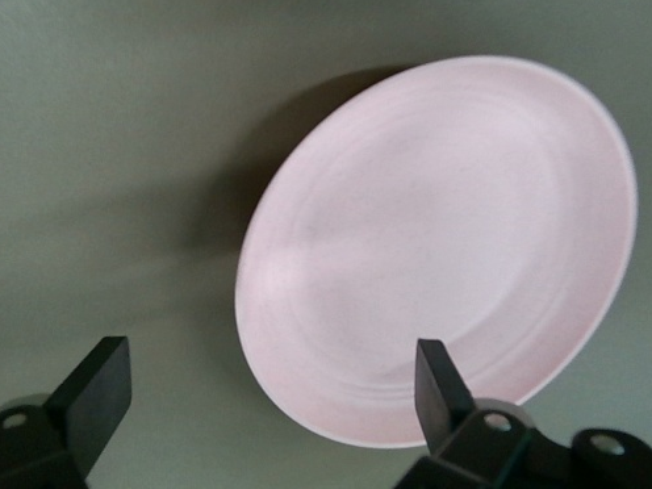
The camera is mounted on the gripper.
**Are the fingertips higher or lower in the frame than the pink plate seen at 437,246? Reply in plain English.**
In the frame, the fingertips appear lower than the pink plate seen at 437,246.

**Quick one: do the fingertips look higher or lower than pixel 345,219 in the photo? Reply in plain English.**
The fingertips are lower in the photo.

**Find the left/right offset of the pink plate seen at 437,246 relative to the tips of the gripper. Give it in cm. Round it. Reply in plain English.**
For the fingers to line up with the pink plate seen at 437,246, the hand should shift 8 centimeters right.

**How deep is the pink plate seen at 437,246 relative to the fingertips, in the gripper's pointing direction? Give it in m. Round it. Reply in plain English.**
Looking down the gripper's axis, the fingertips are behind the pink plate seen at 437,246 by 0.09 meters.

